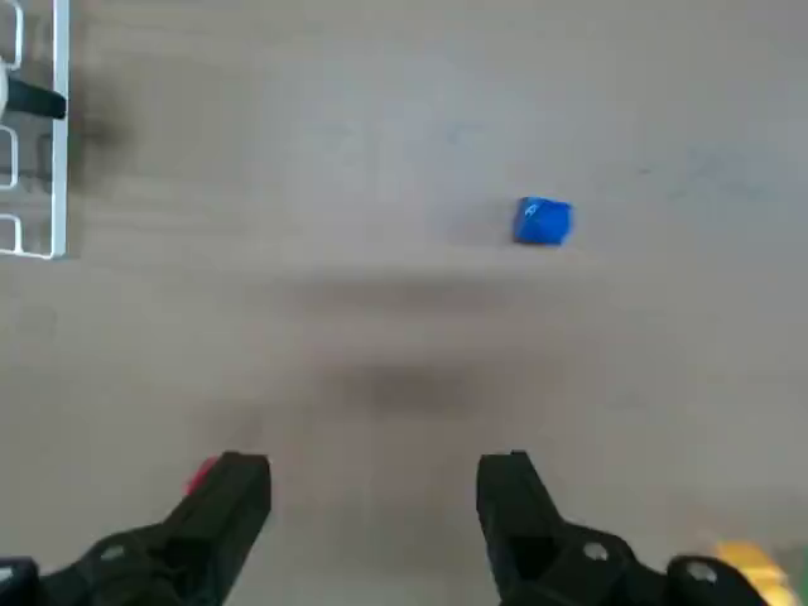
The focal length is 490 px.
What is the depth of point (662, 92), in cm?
37.2
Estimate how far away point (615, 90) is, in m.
0.371
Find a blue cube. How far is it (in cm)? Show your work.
Location: (543, 221)
Edges: (516, 218), (571, 224)
Apparent size = √((571 − 516)² + (224 − 218)²) = 55 px
Actual size ≈ 4.0 cm
Distance = focal length × actual size ÷ apparent size = 490 × 4.0 ÷ 55 = 35.6 cm
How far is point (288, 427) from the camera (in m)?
0.418
